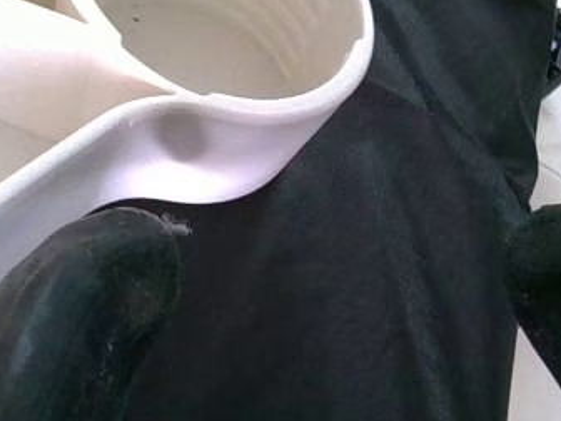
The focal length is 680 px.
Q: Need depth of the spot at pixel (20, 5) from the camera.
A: Its depth is about 4.1 inches.
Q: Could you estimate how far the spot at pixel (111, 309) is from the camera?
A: Estimated at 3.0 inches.
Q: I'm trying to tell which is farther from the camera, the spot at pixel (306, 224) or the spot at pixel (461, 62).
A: I'd go with the spot at pixel (461, 62).
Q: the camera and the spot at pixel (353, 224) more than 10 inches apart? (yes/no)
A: No
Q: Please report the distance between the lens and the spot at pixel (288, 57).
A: The depth is 6.1 inches.
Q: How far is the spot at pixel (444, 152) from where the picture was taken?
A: Its depth is about 6.8 inches.
